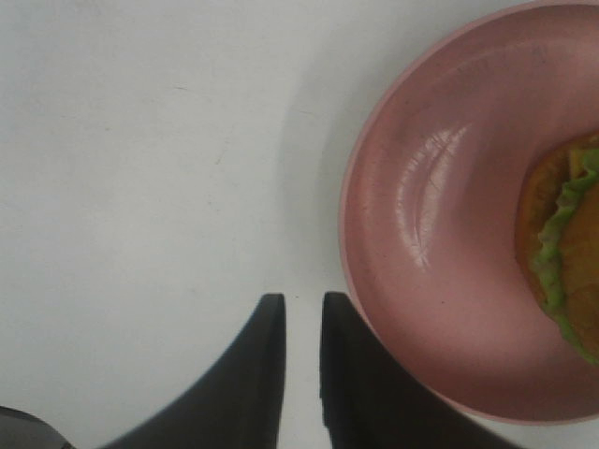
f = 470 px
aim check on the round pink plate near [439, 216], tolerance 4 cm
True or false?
False.

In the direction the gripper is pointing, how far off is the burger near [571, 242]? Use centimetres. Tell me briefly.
The approach-axis offset between the TCP and the burger near [571, 242] is 7.1 cm.

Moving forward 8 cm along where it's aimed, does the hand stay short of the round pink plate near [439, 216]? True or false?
True.

